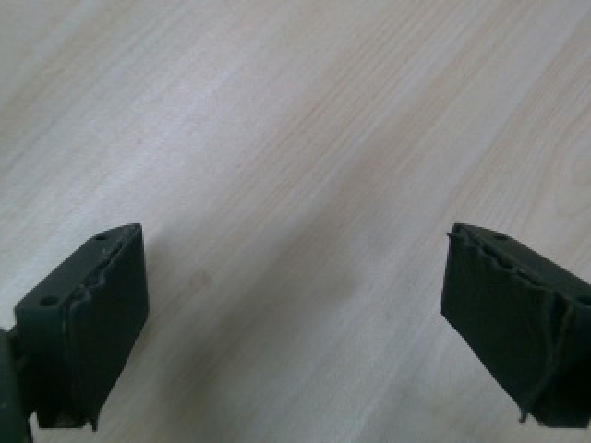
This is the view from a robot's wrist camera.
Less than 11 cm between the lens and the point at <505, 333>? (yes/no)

Yes

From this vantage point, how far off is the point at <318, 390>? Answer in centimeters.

11.8

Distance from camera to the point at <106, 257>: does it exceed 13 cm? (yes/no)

No

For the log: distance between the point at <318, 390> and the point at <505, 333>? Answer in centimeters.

5.8

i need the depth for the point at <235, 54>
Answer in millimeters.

122

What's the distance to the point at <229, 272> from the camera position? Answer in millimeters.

114

